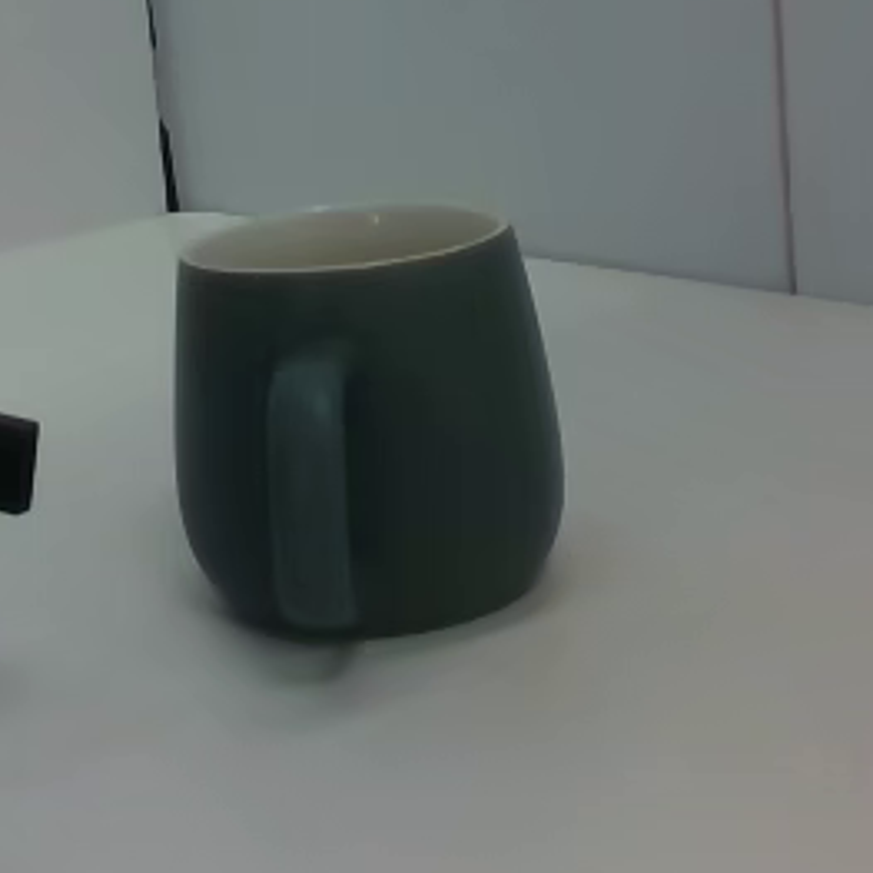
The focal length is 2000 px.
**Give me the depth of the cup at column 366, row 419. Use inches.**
18.0in.

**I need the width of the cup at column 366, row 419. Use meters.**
0.093m.

